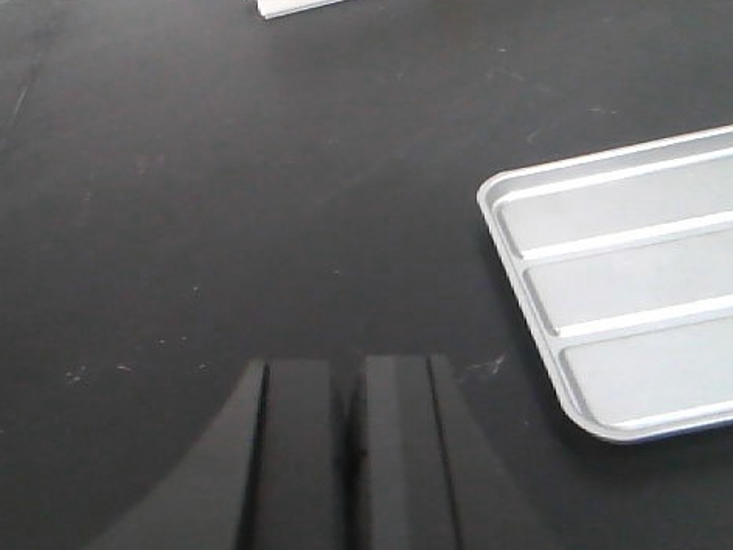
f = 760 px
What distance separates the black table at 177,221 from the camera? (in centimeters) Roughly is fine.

Around 39 centimetres

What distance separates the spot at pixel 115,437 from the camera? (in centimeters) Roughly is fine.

Around 29 centimetres

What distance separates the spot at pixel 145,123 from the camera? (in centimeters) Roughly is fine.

Around 47 centimetres

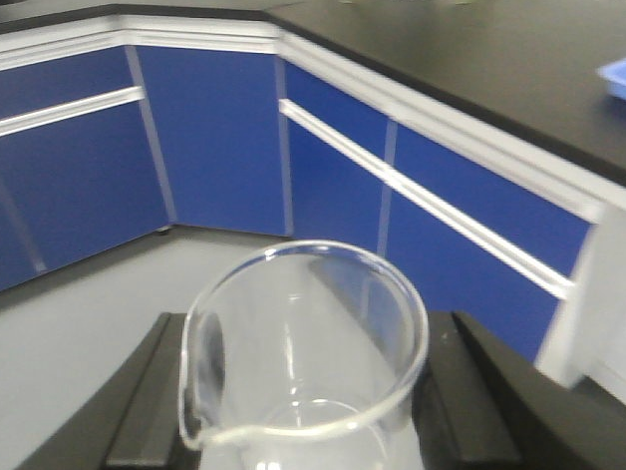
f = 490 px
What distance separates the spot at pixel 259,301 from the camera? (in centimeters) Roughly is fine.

Around 13 centimetres

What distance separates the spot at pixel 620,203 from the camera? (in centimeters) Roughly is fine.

Around 61 centimetres

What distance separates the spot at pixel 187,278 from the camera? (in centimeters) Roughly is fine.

Around 149 centimetres

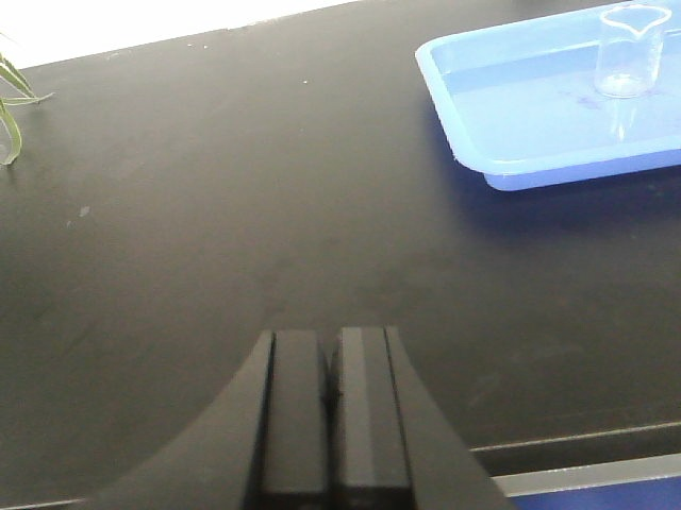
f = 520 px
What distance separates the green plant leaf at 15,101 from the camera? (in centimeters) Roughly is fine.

Around 70 centimetres

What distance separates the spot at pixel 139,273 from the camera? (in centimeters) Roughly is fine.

Around 37 centimetres

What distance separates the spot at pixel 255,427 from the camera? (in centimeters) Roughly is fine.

Around 8 centimetres

